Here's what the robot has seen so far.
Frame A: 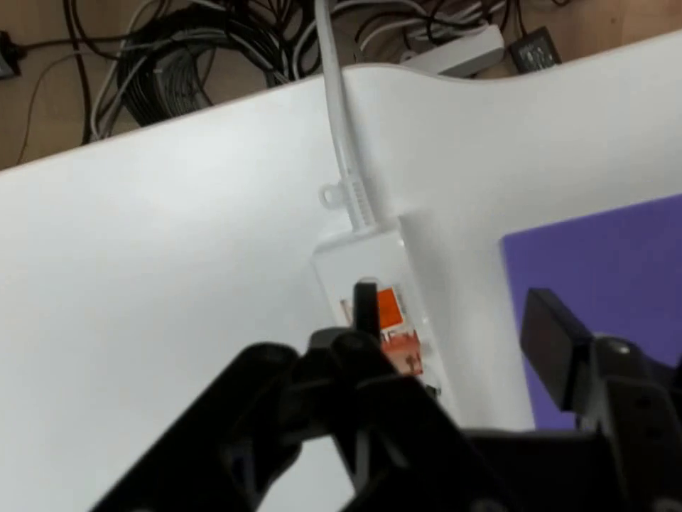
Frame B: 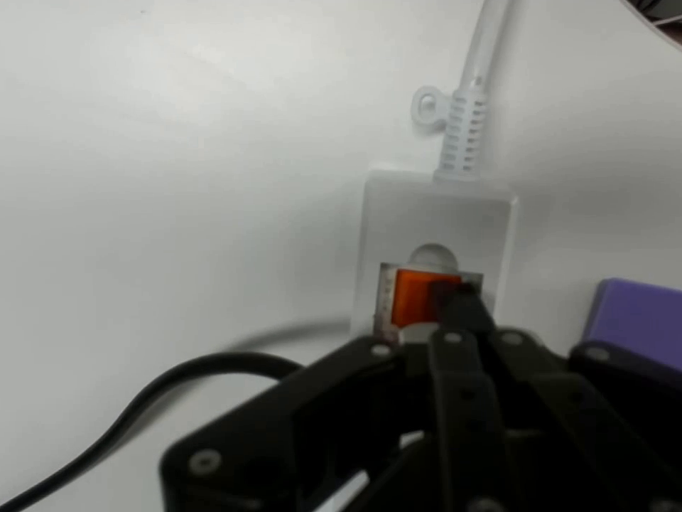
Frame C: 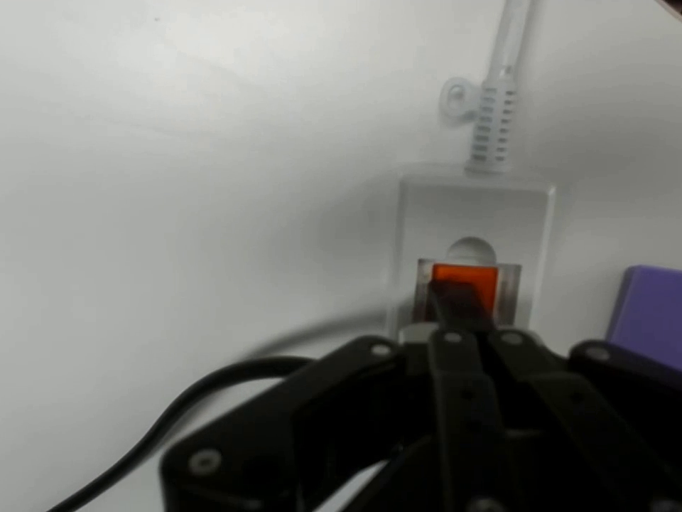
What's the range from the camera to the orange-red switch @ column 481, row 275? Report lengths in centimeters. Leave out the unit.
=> 16.3
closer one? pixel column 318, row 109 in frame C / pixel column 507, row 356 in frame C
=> pixel column 507, row 356 in frame C
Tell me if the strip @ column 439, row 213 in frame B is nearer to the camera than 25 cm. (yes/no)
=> yes
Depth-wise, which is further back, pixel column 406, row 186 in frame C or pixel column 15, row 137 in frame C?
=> pixel column 15, row 137 in frame C
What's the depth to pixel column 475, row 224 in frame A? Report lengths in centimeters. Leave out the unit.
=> 28.8
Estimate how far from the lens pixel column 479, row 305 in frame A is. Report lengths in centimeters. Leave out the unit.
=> 29.9
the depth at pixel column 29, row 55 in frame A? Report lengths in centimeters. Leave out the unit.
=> 106.1
